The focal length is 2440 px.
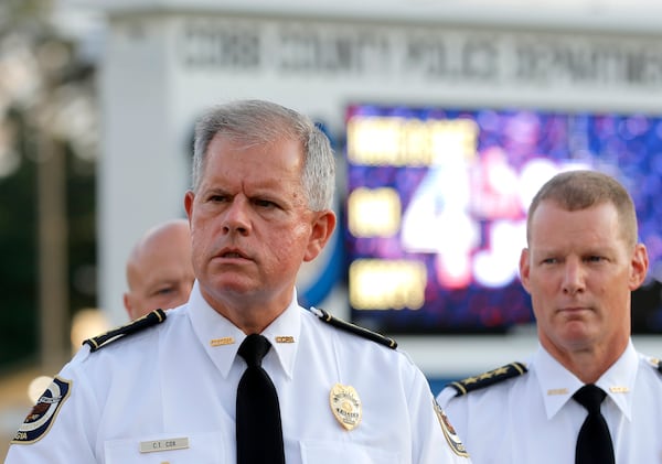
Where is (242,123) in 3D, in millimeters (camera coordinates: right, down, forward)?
(-187, -228, 5145)

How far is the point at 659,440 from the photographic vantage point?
6.42 metres

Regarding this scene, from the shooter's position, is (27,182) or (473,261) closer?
(473,261)

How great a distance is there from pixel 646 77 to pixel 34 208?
39066mm

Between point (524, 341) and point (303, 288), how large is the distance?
2.15 meters

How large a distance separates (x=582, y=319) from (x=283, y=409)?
1.51 m

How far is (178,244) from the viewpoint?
780 cm

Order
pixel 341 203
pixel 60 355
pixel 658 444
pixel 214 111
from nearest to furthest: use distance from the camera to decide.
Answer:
pixel 214 111 < pixel 658 444 < pixel 341 203 < pixel 60 355

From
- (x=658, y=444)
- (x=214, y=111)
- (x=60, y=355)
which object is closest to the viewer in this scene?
(x=214, y=111)

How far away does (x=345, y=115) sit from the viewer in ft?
66.5

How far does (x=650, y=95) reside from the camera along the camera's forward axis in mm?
22359

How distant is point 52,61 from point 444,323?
145ft

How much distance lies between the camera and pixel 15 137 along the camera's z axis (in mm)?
62469

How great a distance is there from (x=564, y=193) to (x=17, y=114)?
186ft

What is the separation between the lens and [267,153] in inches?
201

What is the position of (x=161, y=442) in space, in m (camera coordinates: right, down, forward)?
(-0.34, 0.42, 4.90)

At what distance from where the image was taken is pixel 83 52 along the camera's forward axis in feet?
89.1

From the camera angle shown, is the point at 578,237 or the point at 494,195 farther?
the point at 494,195

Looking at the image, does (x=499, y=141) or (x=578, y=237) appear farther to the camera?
(x=499, y=141)

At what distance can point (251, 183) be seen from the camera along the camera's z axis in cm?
505

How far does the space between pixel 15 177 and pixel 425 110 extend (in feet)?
136

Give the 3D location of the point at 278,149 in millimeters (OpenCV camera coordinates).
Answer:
(-110, -174, 5133)

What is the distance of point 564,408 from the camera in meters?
6.61
